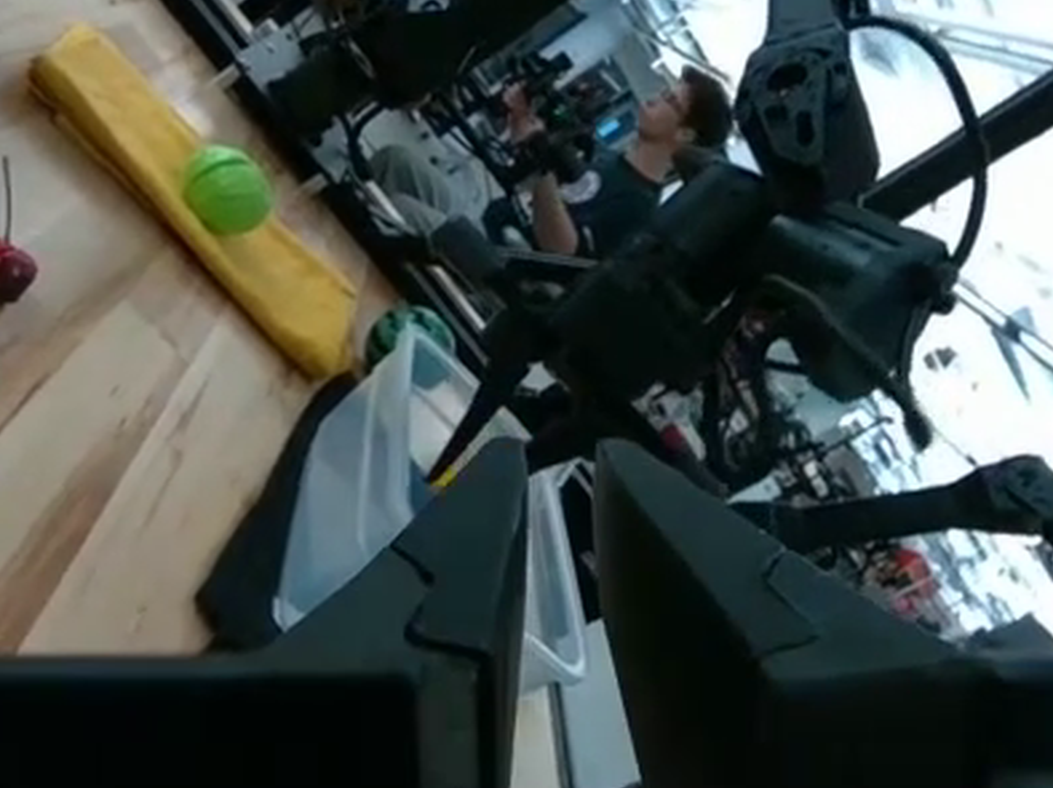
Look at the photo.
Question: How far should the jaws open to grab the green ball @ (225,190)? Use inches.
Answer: Around 2.0in, I'd say.

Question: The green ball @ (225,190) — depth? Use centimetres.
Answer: I'd estimate 49.0cm.

